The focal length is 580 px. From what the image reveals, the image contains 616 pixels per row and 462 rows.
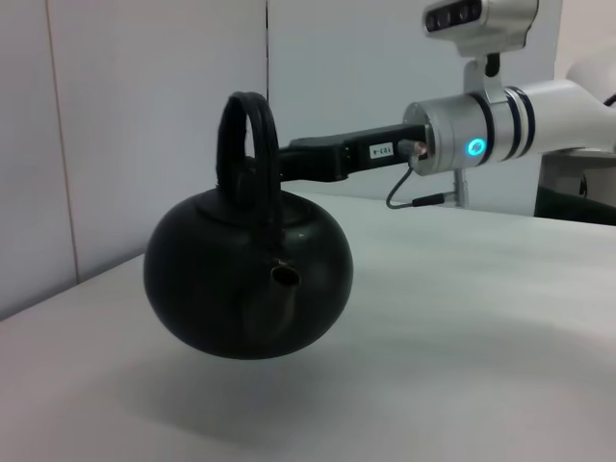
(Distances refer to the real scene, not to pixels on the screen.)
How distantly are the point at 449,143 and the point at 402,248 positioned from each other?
10.71 inches

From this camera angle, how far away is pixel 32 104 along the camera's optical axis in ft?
1.67

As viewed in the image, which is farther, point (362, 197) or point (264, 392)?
point (362, 197)

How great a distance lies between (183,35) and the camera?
681mm

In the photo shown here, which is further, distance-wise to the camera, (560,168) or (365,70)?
(560,168)

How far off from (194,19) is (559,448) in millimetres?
585

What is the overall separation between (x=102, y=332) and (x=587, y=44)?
1.89m

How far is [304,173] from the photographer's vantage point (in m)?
0.40

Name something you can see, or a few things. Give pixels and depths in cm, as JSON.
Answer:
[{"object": "pale panelled wall", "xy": [145, 96], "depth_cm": 63.8}]

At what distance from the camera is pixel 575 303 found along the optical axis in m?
0.52

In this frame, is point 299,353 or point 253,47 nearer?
point 299,353

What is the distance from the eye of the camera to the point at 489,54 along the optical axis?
0.40m

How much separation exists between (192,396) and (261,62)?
57.8cm

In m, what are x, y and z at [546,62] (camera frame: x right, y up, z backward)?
(0.302, 0.212, -0.730)

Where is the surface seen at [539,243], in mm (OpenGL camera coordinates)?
(273, -12, -678)

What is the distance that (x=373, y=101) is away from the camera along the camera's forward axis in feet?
2.70

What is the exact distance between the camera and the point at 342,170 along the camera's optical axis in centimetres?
40.1

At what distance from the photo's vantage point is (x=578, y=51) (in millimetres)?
1895
